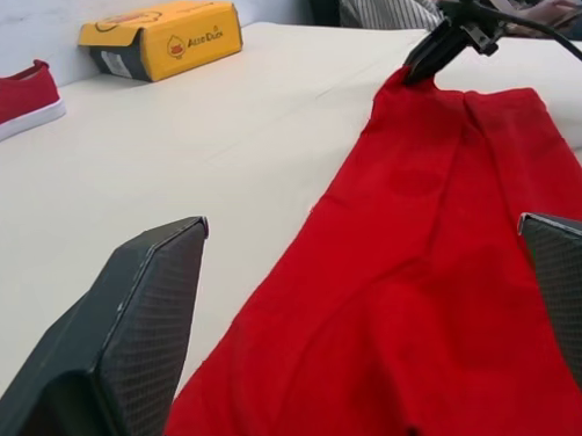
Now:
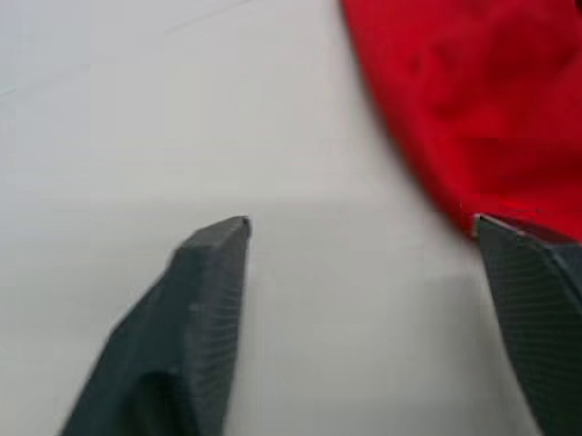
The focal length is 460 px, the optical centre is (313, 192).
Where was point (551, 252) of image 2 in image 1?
on the gripper
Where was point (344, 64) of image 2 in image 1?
hidden
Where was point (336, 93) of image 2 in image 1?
hidden
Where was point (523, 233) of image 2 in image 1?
on the gripper
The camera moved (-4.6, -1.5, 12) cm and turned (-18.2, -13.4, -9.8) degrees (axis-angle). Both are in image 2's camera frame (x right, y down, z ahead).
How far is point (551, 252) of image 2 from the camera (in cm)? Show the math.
Match in image 1: it moves with the camera, so can't triangulate
Depth ~ 6.9 cm
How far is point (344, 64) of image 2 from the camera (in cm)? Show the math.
Match in image 1: hidden, so can't triangulate
Depth ~ 17.8 cm
